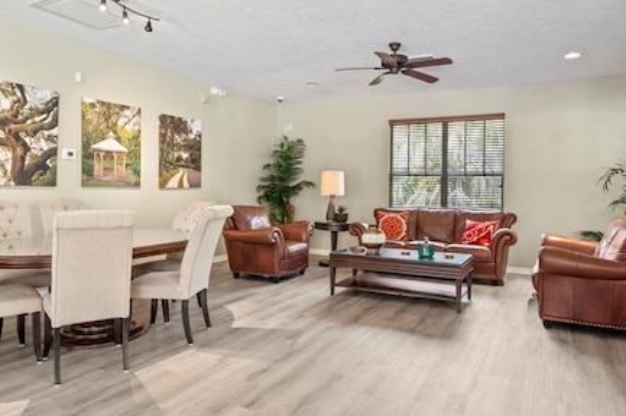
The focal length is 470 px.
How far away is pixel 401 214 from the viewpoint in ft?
22.6

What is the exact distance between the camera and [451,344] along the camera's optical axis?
346cm

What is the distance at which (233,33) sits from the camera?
4.99 metres

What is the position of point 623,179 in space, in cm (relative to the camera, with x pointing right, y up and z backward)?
(427, 38, -635)

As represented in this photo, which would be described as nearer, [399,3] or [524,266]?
[399,3]

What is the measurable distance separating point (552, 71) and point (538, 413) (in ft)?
16.9

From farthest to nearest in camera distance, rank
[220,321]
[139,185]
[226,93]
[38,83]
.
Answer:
[226,93], [139,185], [38,83], [220,321]

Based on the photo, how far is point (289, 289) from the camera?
545cm

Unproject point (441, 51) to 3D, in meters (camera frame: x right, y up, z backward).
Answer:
(1.46, 1.75, -5.40)

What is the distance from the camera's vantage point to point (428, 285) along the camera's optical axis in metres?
5.40

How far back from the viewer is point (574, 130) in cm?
662

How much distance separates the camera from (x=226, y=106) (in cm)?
759

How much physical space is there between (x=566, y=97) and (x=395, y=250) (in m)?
3.52

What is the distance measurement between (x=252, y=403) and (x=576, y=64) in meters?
5.63

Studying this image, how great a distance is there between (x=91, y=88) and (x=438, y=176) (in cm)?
503

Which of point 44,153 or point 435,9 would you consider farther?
point 44,153

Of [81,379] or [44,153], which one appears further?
[44,153]

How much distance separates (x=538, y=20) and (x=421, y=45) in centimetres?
118

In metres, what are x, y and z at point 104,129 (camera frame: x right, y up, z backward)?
(-2.44, 0.91, -5.64)

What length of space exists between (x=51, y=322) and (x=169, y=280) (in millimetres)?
820

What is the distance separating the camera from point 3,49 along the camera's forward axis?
4702 mm

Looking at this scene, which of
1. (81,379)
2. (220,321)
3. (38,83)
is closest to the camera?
(81,379)

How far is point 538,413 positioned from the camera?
2315 mm
